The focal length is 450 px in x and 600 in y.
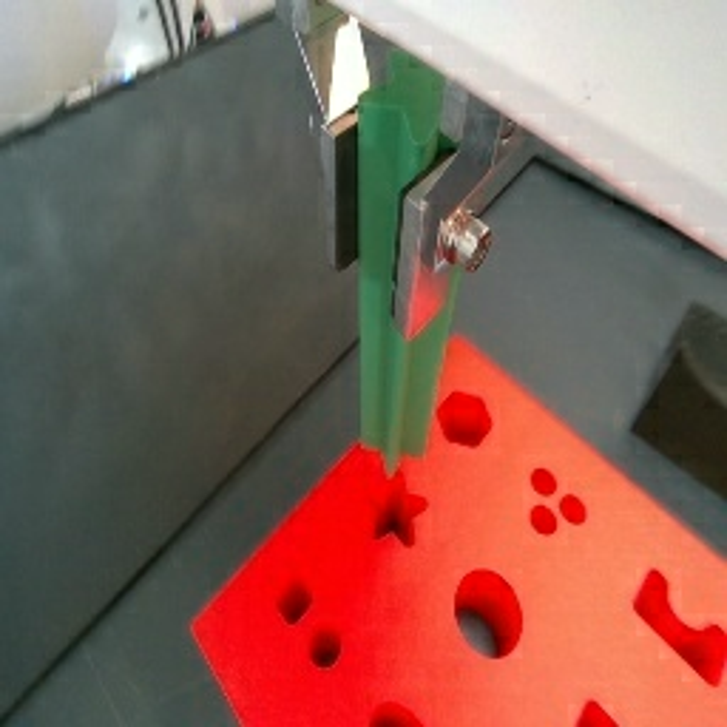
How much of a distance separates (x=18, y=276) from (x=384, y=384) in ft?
0.77

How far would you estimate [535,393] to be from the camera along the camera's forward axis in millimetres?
374

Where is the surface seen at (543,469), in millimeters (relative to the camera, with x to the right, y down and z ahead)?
(120, 49, 281)

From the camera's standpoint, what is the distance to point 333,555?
0.834ft

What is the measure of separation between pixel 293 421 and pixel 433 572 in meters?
0.15

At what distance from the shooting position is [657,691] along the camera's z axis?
0.716 ft

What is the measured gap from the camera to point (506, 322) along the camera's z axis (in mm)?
414

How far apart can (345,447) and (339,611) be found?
0.398 feet

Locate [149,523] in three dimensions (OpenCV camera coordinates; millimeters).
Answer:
(-139, 80, 299)

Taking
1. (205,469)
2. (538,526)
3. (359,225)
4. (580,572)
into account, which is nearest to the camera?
(359,225)

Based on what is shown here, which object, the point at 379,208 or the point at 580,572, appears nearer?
the point at 379,208

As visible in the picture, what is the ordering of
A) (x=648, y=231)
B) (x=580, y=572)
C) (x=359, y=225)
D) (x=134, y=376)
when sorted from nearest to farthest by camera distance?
1. (x=359, y=225)
2. (x=580, y=572)
3. (x=134, y=376)
4. (x=648, y=231)

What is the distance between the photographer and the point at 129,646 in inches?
10.87

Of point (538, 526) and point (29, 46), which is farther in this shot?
point (29, 46)

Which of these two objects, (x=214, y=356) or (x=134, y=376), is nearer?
(x=134, y=376)

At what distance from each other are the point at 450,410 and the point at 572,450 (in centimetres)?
8.1

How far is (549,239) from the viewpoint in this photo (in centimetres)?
47.6

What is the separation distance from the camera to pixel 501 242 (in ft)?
1.55

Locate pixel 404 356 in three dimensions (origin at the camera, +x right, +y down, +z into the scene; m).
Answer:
(0.018, -0.003, 0.163)

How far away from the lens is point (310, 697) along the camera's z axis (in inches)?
8.58

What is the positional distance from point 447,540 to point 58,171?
0.29m

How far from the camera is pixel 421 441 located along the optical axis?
0.21m

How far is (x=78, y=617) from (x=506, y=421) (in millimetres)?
290
